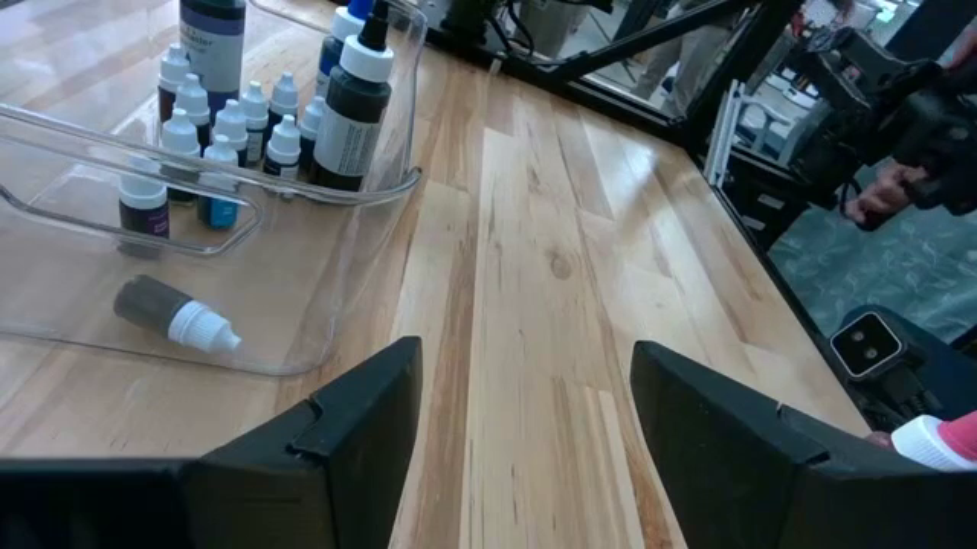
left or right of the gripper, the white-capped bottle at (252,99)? Relative to the end effector, the white-capped bottle at (252,99) falls on the left.
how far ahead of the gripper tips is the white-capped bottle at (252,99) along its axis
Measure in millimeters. Looking down the gripper's axis, the fingertips are behind the white-capped bottle at (252,99) by 213 mm.
